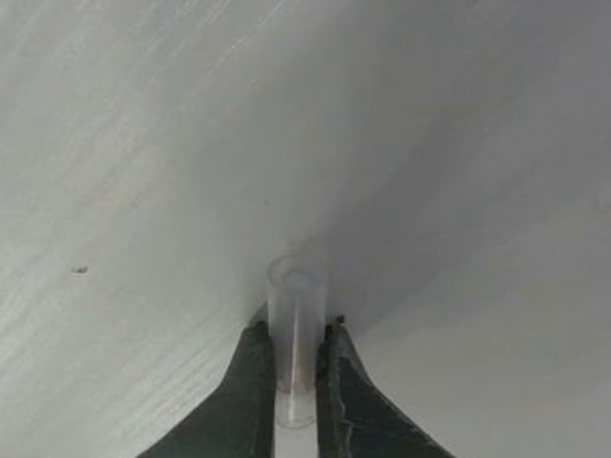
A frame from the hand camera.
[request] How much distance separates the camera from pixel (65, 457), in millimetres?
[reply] ~171 mm
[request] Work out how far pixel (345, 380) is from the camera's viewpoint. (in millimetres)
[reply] ~108 mm
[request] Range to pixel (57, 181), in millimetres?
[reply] ~124 mm
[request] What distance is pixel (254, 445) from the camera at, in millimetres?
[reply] ~84 mm
